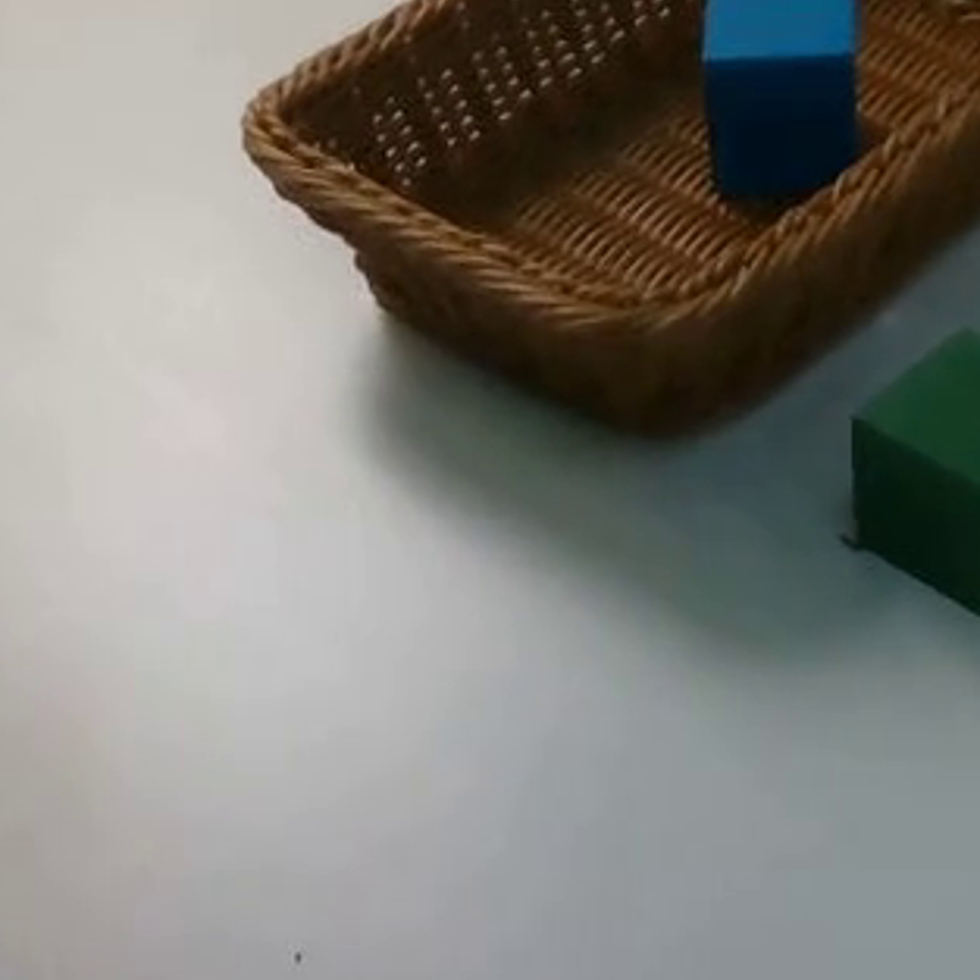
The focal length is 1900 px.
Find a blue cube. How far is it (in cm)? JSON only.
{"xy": [781, 39], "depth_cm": 61.9}
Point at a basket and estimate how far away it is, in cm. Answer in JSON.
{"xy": [502, 142], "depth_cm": 67.7}
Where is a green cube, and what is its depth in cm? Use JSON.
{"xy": [975, 449], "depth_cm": 50.6}
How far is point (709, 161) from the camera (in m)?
0.67
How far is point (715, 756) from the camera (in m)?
0.51
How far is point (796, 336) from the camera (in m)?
0.60
